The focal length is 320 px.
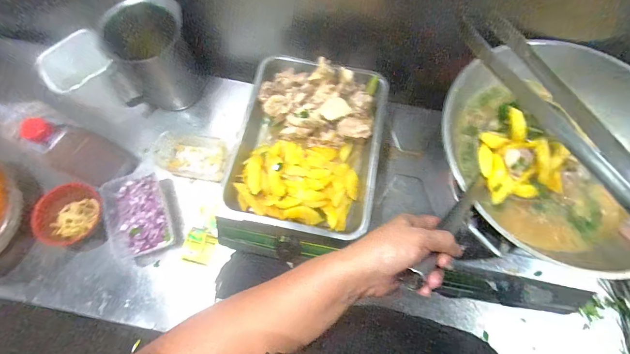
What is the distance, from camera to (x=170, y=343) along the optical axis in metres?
0.314

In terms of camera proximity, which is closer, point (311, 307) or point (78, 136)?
point (311, 307)

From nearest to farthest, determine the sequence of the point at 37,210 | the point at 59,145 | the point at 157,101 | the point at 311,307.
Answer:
the point at 311,307
the point at 59,145
the point at 37,210
the point at 157,101

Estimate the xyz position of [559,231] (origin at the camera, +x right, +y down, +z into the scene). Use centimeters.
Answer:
(40.4, 9.1, 52.3)

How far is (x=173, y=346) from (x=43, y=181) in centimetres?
61.9

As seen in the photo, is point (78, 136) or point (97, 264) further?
point (97, 264)

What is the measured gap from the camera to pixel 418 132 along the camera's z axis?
2.174ft

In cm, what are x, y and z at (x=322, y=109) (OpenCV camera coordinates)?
(1.4, -12.7, 59.5)

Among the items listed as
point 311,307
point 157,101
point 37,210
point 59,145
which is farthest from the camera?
point 157,101

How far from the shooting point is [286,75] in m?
0.655

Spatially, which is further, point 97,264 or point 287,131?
point 97,264

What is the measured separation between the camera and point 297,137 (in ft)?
2.009

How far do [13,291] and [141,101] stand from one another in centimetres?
46.4

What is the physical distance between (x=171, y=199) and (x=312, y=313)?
54.6cm

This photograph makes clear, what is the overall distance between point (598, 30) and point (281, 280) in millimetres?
988

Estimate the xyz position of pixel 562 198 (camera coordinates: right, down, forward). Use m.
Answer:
(0.423, 0.037, 0.542)

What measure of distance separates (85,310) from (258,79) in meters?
0.575

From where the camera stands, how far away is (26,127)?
519 mm

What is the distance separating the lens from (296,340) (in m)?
0.316

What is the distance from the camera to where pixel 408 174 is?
639mm

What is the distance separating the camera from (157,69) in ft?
2.363

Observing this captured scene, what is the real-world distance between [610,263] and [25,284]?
1.021 m

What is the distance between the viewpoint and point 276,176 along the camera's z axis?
556 millimetres
